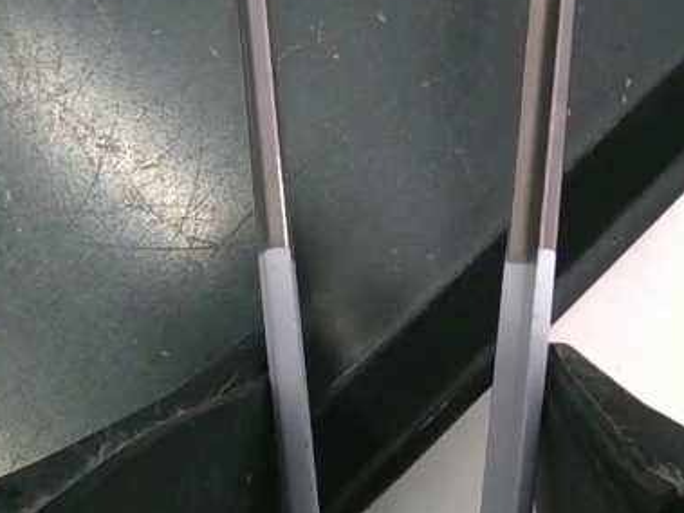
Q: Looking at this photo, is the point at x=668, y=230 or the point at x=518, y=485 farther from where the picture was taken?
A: point at x=668, y=230
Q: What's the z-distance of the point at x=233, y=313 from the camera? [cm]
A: 15.5
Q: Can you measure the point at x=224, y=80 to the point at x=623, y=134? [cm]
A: 8.5
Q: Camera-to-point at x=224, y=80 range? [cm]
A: 15.7
